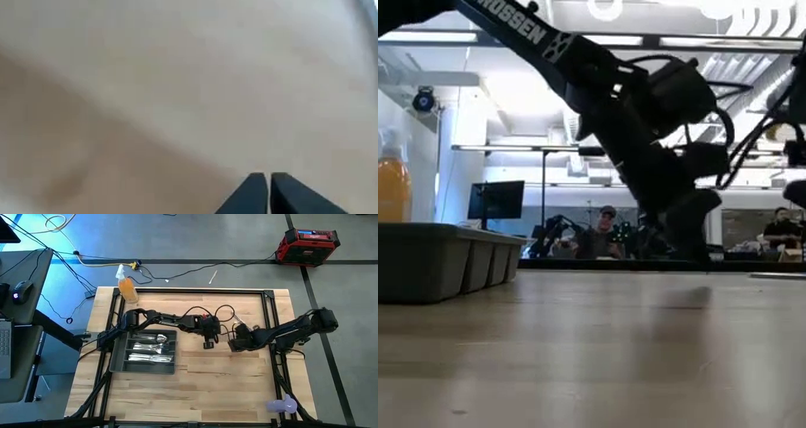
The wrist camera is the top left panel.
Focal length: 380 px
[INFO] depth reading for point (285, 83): 15 centimeters
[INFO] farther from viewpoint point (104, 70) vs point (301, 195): Point (104, 70)
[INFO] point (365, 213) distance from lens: 14 centimeters
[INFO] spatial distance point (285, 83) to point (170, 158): 6 centimeters
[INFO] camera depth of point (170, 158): 14 centimeters
